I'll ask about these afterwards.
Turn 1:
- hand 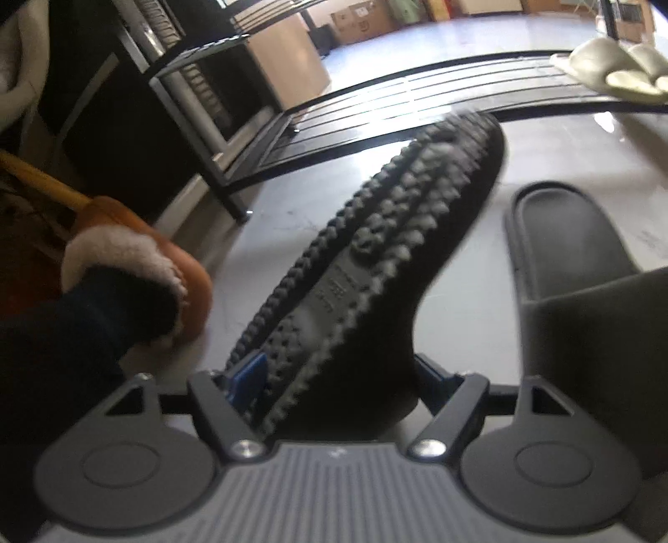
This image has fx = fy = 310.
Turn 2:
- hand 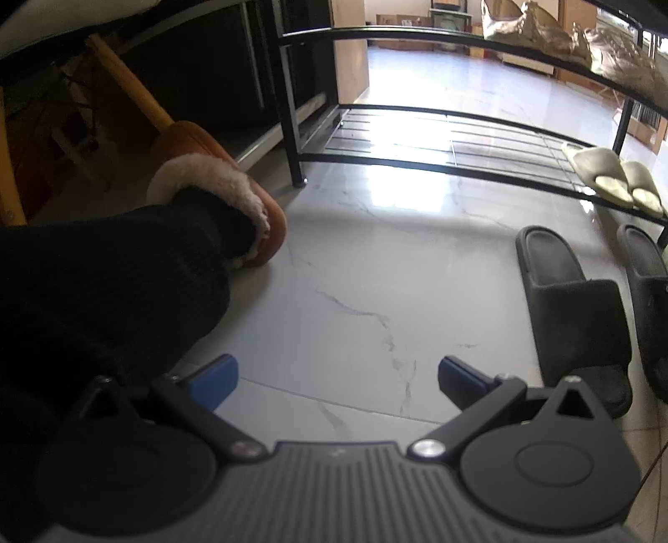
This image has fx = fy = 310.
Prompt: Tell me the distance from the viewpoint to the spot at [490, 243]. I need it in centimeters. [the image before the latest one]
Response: Around 22.7 cm.

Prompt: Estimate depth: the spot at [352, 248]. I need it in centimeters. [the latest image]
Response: About 40.2 cm.

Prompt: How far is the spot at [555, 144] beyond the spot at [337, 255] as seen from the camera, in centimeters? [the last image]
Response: 21.7 cm more distance.

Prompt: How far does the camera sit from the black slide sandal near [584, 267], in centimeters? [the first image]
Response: About 15.4 cm.

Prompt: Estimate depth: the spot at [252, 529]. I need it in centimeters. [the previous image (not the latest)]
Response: The camera is 3.6 cm from the spot at [252, 529].

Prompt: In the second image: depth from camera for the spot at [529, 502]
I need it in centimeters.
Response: I'd say 3.6 cm.

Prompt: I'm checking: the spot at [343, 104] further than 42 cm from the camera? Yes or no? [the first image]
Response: yes

